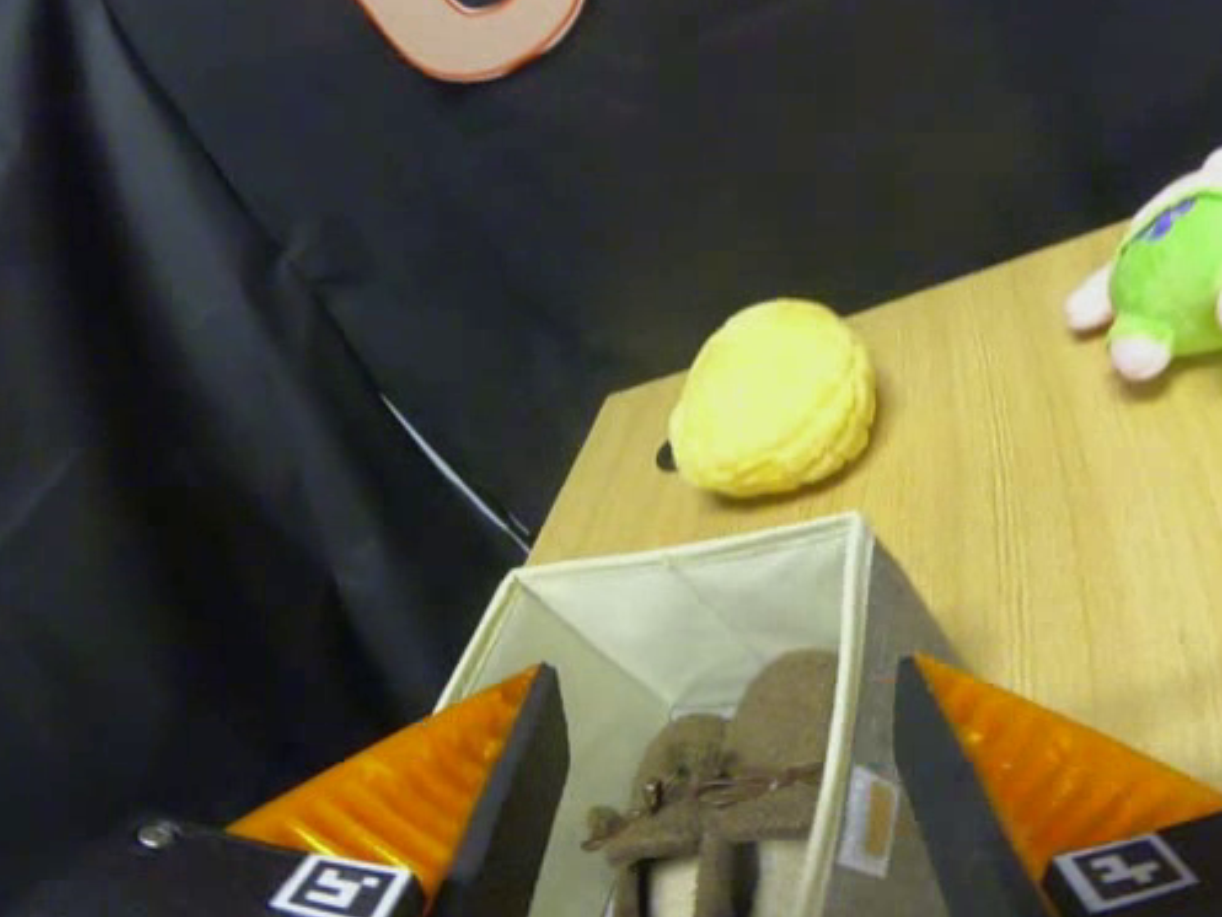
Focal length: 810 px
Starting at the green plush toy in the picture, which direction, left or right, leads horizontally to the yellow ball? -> left
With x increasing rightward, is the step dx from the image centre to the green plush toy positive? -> yes
